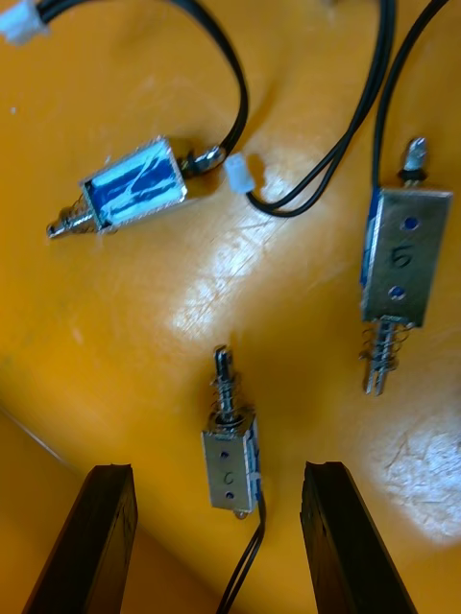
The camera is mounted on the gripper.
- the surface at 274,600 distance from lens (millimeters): 151
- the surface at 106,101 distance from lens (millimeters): 104
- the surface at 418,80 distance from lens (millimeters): 80
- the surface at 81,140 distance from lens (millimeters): 110
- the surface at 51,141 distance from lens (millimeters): 113
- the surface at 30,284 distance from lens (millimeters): 135
